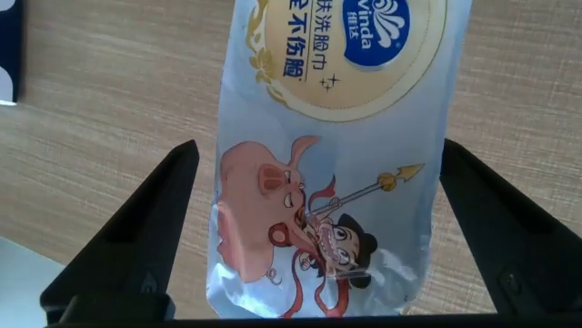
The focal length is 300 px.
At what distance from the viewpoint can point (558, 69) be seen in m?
0.15

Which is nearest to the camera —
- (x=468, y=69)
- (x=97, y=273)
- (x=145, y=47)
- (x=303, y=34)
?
(x=97, y=273)

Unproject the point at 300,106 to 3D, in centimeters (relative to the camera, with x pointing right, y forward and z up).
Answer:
(0.4, 9.1, 1.7)

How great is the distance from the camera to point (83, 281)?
0.218 ft

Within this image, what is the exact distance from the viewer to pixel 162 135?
0.23m

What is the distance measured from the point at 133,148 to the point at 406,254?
0.720 ft

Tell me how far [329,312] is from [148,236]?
6.0cm

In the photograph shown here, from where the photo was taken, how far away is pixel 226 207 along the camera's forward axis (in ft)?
0.32

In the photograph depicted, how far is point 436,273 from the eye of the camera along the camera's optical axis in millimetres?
178

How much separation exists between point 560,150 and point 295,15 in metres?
0.16

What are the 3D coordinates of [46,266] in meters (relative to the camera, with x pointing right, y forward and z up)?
(-0.220, 0.269, -0.094)

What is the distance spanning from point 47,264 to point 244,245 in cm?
27.5

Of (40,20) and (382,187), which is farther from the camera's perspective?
(40,20)

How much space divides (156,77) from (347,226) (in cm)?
19.7

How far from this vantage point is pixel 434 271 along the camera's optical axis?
0.587 ft

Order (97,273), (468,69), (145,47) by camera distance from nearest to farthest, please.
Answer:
(97,273) → (468,69) → (145,47)

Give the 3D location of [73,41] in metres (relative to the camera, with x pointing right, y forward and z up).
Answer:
(-0.181, 0.249, 0.102)

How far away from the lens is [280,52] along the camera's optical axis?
90 millimetres

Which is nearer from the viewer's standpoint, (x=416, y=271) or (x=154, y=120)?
(x=416, y=271)

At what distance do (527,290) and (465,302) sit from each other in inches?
4.64

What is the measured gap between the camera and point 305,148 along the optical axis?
92mm

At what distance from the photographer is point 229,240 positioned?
100 millimetres

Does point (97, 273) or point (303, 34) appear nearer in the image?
point (97, 273)
